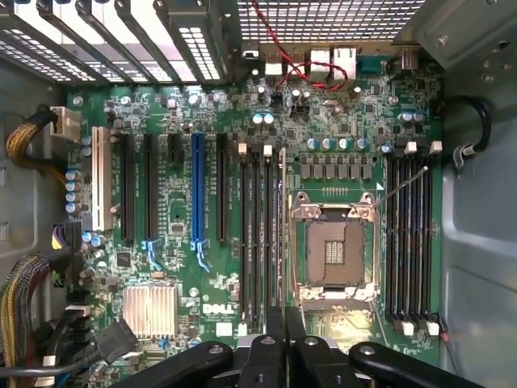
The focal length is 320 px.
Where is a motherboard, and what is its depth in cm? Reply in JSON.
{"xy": [229, 202], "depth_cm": 27.4}
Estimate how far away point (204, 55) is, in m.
0.214
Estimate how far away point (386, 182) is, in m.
0.271
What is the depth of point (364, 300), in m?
0.268
